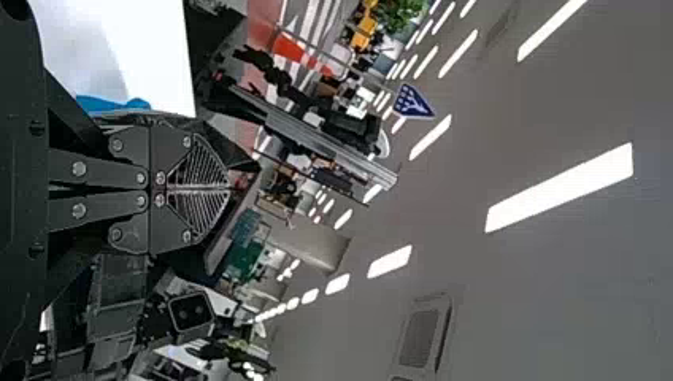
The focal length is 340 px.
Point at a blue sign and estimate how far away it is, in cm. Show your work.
Location: (411, 107)
Opposite edges: (397, 96), (432, 111)
Size in the image = √((432 − 397)² + (111 − 96)²) = 38 px
Actual size ≈ 42.2 cm
Depth = focal length × actual size ÷ size in the image = 340 × 42.2 ÷ 38 = 377.6 cm
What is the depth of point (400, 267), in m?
4.38
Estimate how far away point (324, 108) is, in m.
1.88
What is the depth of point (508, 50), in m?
4.75
